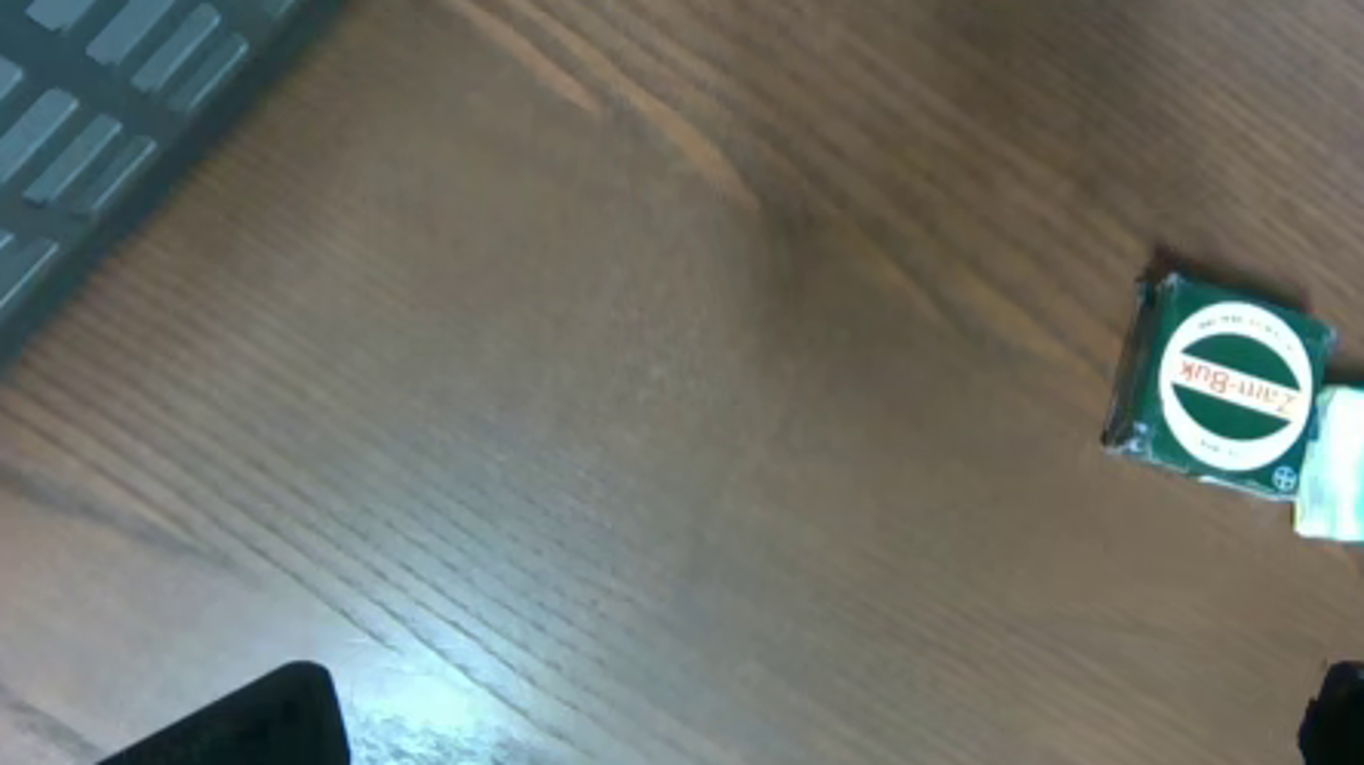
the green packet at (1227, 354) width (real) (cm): 6
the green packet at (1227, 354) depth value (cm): 33
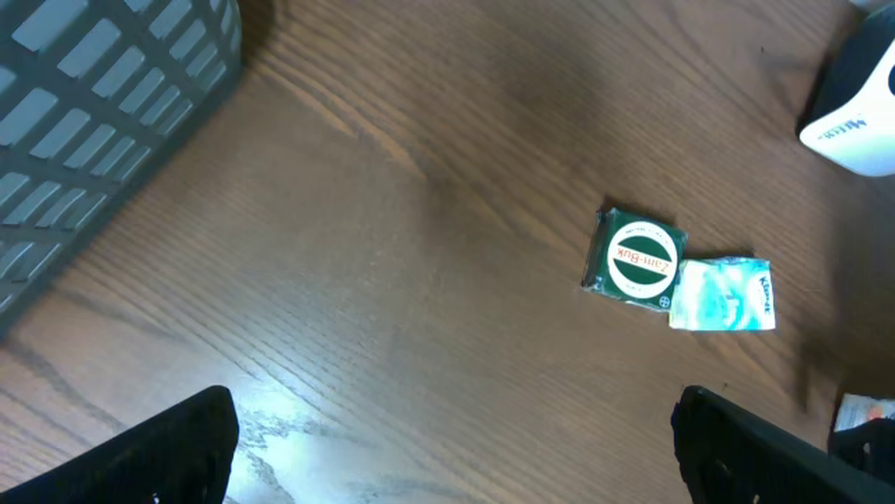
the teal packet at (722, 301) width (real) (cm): 5
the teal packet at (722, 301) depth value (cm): 33
